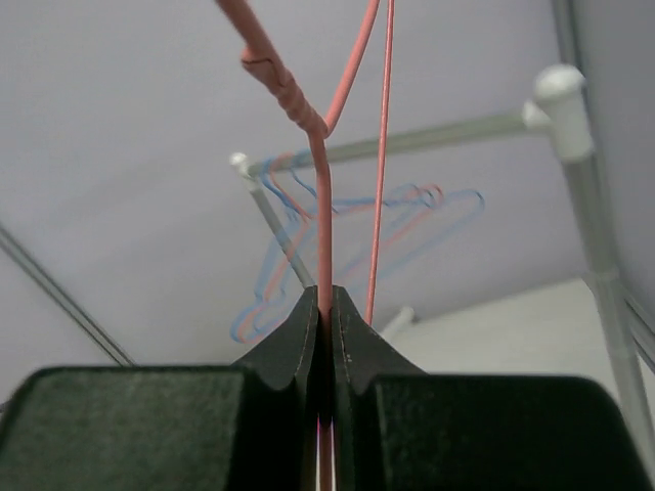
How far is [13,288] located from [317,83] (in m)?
0.839

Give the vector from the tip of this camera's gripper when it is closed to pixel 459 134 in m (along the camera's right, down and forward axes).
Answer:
(0.118, -0.122, 0.208)

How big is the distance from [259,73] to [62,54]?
848 millimetres

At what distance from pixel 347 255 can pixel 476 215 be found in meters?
0.276

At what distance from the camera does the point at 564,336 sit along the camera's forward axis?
28.20 inches

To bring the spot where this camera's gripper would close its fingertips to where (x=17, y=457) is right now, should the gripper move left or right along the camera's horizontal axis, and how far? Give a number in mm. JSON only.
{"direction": "left", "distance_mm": 22}

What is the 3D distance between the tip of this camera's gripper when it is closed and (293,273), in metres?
0.767

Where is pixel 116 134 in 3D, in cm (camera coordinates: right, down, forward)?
(-42.0, -23.0, 78.3)

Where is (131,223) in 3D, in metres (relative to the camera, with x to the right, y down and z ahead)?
(-0.441, -0.061, 0.887)

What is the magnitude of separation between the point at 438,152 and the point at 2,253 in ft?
3.282

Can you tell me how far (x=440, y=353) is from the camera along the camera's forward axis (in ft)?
2.661

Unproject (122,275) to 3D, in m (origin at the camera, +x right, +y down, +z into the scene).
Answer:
(-0.504, 0.061, 0.969)

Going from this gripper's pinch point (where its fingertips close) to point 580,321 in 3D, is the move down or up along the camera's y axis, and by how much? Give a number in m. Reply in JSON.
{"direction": "down", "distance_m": 0.113}

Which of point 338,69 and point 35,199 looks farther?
point 35,199

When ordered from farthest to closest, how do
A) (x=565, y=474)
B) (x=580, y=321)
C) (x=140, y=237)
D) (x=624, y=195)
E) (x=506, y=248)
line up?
1. (x=140, y=237)
2. (x=506, y=248)
3. (x=580, y=321)
4. (x=624, y=195)
5. (x=565, y=474)

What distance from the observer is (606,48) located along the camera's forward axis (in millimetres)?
549

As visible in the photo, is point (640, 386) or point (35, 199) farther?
point (35, 199)

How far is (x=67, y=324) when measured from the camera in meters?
1.010

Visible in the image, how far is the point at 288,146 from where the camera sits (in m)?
0.759

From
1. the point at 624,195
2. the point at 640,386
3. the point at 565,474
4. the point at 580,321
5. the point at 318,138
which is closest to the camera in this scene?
the point at 565,474

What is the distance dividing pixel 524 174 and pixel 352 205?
1.074 ft

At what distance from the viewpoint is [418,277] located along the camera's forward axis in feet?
2.891

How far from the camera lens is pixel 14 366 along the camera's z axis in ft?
2.858

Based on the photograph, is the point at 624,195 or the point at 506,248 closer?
the point at 624,195

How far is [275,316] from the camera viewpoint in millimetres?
982

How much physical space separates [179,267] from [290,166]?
1.694 feet

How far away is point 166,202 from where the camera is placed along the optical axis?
850 mm
